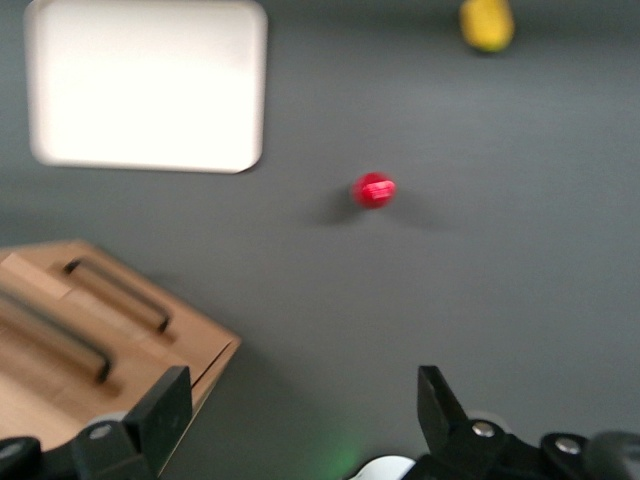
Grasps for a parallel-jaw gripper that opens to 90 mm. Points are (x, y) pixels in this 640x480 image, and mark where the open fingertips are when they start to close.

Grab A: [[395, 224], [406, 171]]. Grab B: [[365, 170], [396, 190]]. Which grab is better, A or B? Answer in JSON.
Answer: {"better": "B", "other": "misses"}

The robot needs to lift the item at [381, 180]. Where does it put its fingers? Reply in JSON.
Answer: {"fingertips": [[370, 167], [377, 214]]}

